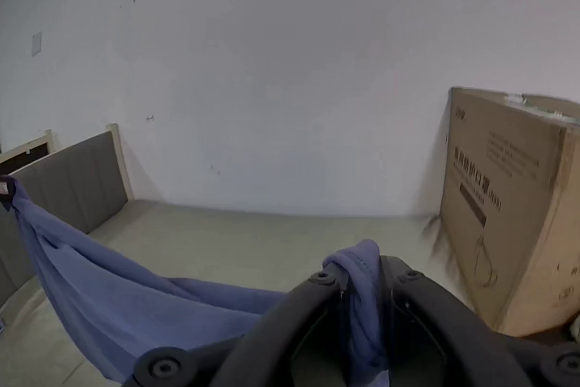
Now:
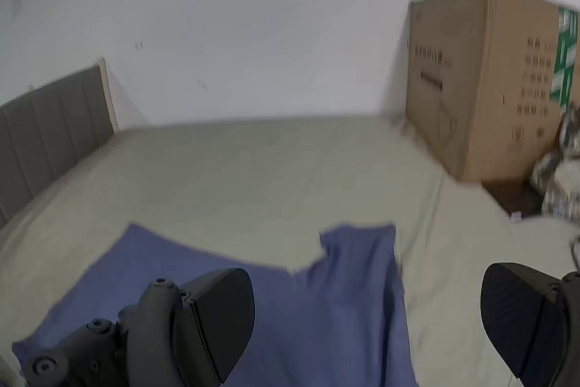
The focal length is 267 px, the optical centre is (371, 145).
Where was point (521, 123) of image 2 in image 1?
[573, 282]
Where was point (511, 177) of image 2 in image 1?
[550, 327]
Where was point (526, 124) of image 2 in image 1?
[578, 282]
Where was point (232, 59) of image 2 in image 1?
[247, 149]
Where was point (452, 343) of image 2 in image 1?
out of view
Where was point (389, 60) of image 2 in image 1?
[424, 158]
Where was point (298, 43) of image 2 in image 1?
[320, 136]
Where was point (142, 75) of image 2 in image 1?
[155, 150]
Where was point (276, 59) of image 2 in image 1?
[295, 153]
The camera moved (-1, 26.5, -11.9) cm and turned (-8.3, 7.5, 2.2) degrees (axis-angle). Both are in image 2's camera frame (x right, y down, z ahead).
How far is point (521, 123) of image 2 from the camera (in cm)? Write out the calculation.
Same point in image 1: (573, 282)
Lens distortion: too large to triangulate
Depth by eye ≈ 61.9 cm
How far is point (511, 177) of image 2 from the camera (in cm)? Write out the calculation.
Same point in image 1: (550, 327)
Lens distortion: too large to triangulate
Depth by eye ≈ 68.8 cm
